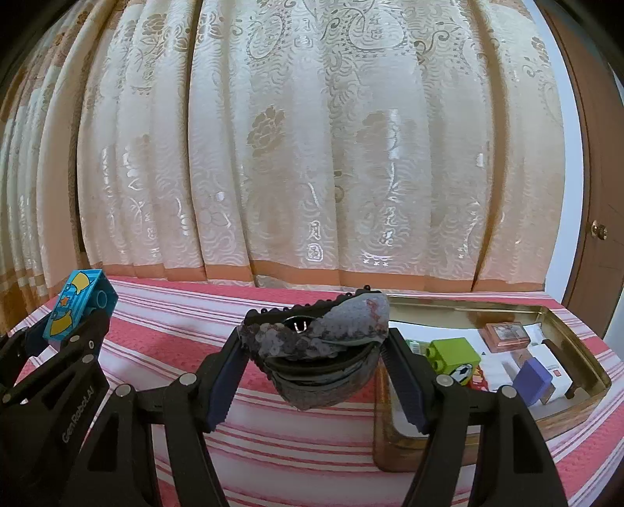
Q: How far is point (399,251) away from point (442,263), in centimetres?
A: 9.5 centimetres
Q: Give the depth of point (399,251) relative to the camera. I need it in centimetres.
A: 38.5 centimetres
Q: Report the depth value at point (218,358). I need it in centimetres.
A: 8.4 centimetres
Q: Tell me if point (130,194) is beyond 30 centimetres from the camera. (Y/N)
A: Y
